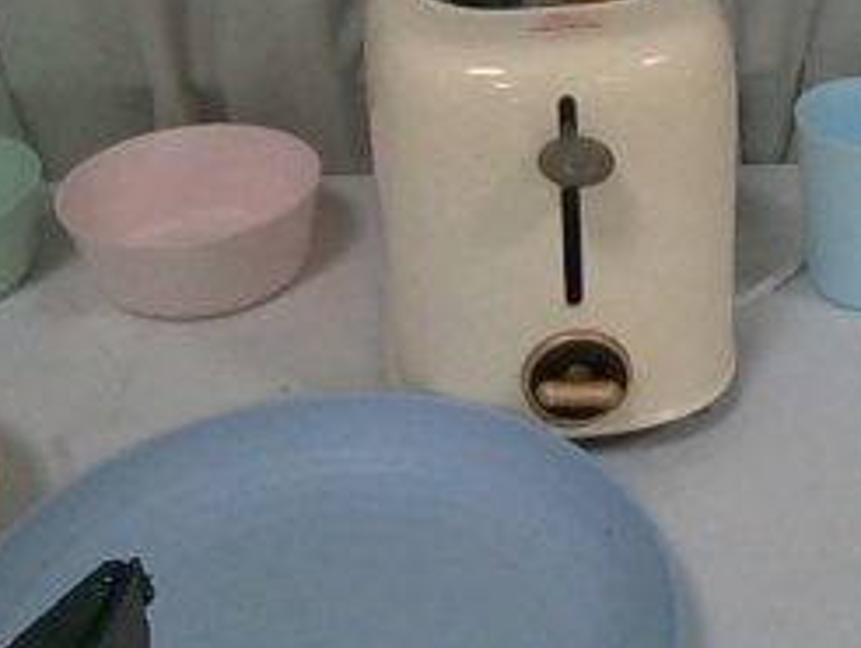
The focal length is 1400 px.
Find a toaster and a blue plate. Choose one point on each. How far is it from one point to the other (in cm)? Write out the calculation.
Toaster: pixel (558, 141), depth ≈ 44.9 cm
Blue plate: pixel (418, 621), depth ≈ 44.8 cm
Offset in the image plane ≈ 16.1 cm
Depth offset = 44.9 - 44.8 = 0.1 cm
Total distance = √(offset in the image plane² + depth offset²) = √(16.1² + 0.1²) = 16.1 cm
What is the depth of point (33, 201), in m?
0.628
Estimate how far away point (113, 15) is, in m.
0.661
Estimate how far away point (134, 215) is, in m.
0.654
